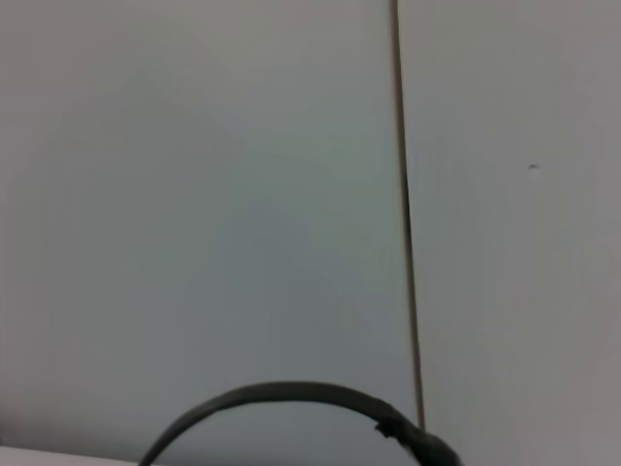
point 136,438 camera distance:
48.6 cm
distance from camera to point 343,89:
37.7 cm
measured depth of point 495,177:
35.1 cm
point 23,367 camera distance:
52.2 cm
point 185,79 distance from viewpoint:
41.9 cm
